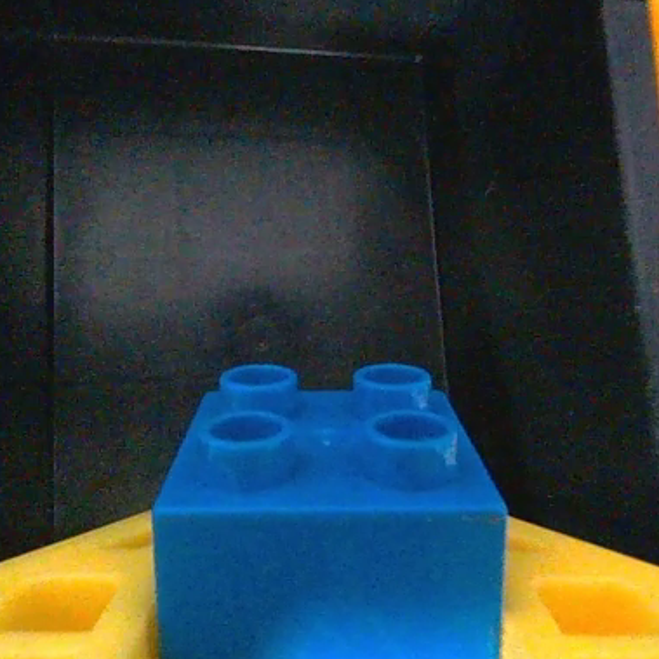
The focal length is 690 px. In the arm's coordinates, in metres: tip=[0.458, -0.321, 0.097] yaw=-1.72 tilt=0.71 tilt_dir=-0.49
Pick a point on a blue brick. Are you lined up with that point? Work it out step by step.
Blue brick: pixel (329, 546)
Spot straight below the gripper: (326, 540)
Error right in the image: about -0.010 m
Error up in the image: about 0.005 m
Image right, in the arm's axes = (cos(yaw), sin(yaw)) = (cos(-1.72), sin(-1.72)) = (-0.149, -0.989)
Image up, in the arm's axes = (-sin(yaw), cos(yaw)) = (0.989, -0.149)
Move = error right * image right + error up * image up = -0.010 * (-0.149, -0.989) + 0.005 * (0.989, -0.149) = (0.006, 0.009) m
Goal = tip + move = (0.458, -0.321) + (0.006, 0.009) = (0.464, -0.312) m
Length of the move = sqrt(0.006^2 + 0.009^2) = 0.011 m
Lined up (within 0.02 m)? 0.011 < 0.02, so yes
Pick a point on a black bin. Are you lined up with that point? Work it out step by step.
Black bin: pixel (237, 235)
Spot straight below the gripper: (326, 540)
Error right in the image: about -0.003 m
Error up in the image: about 0.063 m
Image right, in the arm's axes = (cos(yaw), sin(yaw)) = (cos(-1.72), sin(-1.72)) = (-0.149, -0.989)
Image up, in the arm's axes = (-sin(yaw), cos(yaw)) = (0.989, -0.149)
Move = error right * image right + error up * image up = -0.003 * (-0.149, -0.989) + 0.063 * (0.989, -0.149) = (0.063, -0.006) m
Goal = tip + move = (0.458, -0.321) + (0.063, -0.006) = (0.521, -0.327) m
Length of the move = sqrt(0.063^2 + (-0.006)^2) = 0.063 m
Lined up (within 0.02 m)? 0.063 >= 0.02, so no
